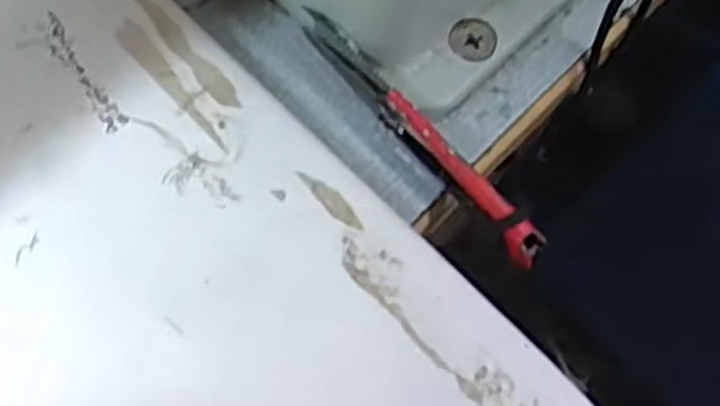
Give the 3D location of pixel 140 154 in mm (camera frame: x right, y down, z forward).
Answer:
(-67, -15, 274)

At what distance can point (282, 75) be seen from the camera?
0.998 ft

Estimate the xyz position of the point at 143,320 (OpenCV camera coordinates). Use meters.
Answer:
(-0.063, 0.034, 0.260)

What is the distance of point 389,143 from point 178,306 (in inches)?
3.49

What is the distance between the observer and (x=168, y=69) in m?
0.282

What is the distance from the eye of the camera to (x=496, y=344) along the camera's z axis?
10.34 inches

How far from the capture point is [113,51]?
28.3 centimetres

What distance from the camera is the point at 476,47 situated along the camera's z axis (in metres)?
0.302

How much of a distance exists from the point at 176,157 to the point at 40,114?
0.147 feet

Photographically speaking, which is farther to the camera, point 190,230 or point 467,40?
point 467,40

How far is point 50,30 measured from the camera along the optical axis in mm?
286

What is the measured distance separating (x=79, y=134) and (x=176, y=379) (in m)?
0.082

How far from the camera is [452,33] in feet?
0.989

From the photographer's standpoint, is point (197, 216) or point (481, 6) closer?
point (197, 216)

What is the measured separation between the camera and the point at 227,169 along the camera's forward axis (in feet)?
0.900

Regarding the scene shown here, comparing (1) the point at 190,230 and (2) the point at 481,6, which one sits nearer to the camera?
(1) the point at 190,230

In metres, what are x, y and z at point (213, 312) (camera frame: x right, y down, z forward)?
(-0.043, 0.032, 0.262)

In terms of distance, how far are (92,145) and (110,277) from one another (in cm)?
4.2

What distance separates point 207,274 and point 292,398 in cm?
4.4

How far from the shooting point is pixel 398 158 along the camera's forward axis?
29.7 centimetres

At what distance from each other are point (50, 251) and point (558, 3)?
18.8cm
